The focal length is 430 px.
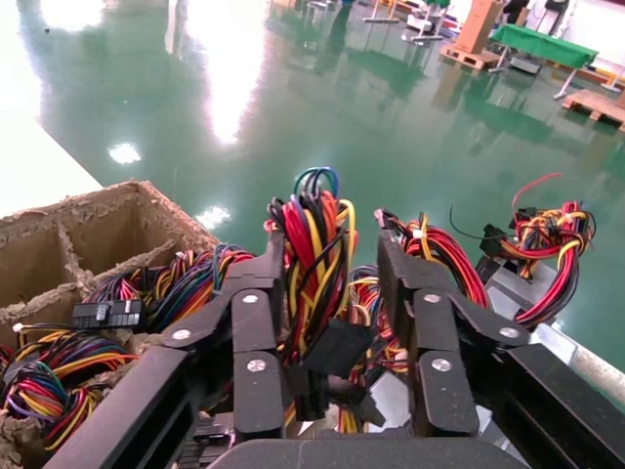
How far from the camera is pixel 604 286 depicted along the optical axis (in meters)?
2.404

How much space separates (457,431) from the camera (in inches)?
3.02

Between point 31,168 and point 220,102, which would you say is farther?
point 220,102

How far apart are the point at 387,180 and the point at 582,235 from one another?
2464 millimetres

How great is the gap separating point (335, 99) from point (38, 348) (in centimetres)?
375.7

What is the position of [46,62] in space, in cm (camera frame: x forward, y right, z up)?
(293.1, -186.0, 120.5)

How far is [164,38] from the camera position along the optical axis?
3917 millimetres

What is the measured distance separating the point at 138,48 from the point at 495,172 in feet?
10.213

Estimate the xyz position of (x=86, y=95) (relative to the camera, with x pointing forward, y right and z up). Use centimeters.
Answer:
(269.4, -144.8, 89.1)

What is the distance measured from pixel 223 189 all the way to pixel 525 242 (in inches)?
78.86

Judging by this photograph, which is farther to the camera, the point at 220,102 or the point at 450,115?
the point at 450,115

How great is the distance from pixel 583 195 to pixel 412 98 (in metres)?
1.847

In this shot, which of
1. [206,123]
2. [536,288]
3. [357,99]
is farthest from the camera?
[357,99]

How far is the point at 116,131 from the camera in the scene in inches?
96.62

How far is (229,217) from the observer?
6.883ft

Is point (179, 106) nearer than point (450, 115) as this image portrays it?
Yes

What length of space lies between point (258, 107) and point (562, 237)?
3047mm

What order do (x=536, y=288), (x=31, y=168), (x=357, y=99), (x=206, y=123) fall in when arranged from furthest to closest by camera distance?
(x=357, y=99) → (x=206, y=123) → (x=31, y=168) → (x=536, y=288)

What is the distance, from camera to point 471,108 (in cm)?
454.7

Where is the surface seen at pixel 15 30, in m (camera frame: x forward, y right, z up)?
(3.217, -2.284, 1.565)

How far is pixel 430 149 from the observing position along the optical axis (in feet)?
11.172

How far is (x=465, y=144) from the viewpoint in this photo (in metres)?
3.690

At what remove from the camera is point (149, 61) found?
3.407 m
